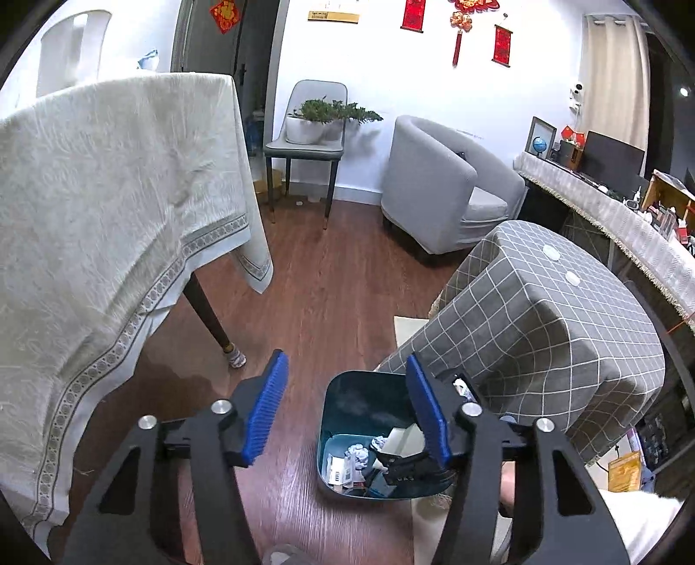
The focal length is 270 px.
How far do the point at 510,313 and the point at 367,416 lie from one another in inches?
15.33

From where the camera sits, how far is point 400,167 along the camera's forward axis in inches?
47.21

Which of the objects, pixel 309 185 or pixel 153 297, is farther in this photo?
pixel 309 185

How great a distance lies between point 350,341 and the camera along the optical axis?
2.834 ft

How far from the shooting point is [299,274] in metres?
1.098

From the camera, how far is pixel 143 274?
0.751 ft

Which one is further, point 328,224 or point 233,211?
point 328,224

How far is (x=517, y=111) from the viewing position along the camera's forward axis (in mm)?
1256

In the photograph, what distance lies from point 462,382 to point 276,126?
180.7 centimetres

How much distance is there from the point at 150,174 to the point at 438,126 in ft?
5.321

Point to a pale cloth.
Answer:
[109,209]

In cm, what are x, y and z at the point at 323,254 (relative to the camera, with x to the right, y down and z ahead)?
(-10.0, -15.8, 124.1)

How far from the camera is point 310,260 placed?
119.1 cm

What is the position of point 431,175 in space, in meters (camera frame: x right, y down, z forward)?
(0.375, -0.486, 1.046)

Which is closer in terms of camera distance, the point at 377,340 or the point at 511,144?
the point at 377,340

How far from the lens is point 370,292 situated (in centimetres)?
106.8

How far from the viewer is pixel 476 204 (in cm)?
109.0

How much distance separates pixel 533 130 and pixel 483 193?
0.826 meters
